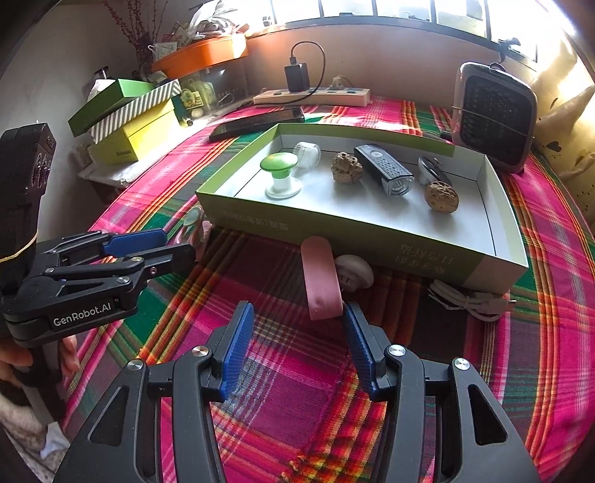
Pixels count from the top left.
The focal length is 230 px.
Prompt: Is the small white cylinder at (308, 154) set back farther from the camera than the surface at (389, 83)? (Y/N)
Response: N

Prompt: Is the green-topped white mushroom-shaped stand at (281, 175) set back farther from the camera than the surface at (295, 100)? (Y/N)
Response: N

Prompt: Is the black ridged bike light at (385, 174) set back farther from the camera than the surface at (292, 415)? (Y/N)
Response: Y

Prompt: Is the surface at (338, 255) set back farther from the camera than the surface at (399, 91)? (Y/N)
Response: N

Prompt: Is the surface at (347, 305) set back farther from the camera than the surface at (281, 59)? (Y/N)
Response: N

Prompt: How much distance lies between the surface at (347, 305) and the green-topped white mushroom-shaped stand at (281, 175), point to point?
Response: Looks like 5.0 inches.

